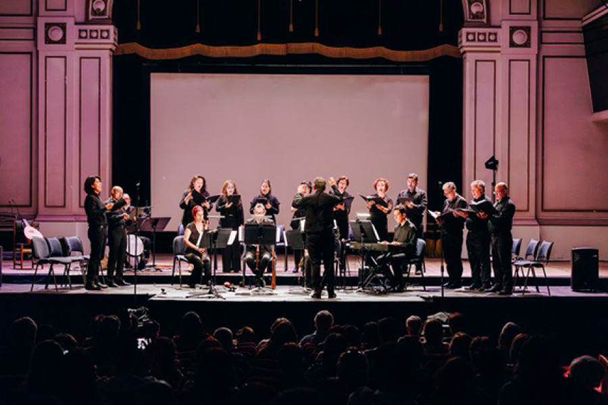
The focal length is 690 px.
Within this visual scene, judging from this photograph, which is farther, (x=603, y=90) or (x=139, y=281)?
(x=603, y=90)

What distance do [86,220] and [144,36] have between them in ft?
11.8

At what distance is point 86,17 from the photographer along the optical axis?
41.5ft

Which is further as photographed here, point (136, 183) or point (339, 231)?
point (136, 183)

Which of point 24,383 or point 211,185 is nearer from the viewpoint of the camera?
point 24,383

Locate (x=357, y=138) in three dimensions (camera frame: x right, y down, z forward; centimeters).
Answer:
(107, -128, 1365)

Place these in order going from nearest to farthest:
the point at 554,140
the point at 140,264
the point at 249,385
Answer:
the point at 249,385 < the point at 140,264 < the point at 554,140

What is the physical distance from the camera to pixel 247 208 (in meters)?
13.6

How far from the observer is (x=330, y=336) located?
4.03m

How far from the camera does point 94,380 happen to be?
3.18 m

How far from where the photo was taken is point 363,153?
44.8 ft

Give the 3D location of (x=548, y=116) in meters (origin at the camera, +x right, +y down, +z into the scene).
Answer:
(4.57, -1.61, 12.84)

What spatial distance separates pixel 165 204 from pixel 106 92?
2462 mm

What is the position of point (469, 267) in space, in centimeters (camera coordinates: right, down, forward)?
(281, 111, 1168)

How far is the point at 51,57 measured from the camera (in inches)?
495

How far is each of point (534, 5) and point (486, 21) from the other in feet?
3.02

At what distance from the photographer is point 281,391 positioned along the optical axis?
3029mm

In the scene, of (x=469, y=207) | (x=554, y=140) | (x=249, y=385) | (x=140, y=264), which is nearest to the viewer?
(x=249, y=385)

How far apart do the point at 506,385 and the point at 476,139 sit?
10057 millimetres

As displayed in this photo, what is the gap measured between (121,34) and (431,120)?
20.5 feet

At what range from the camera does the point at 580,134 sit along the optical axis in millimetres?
12828

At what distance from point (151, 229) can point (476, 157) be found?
614 centimetres

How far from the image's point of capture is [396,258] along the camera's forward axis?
9.09 meters
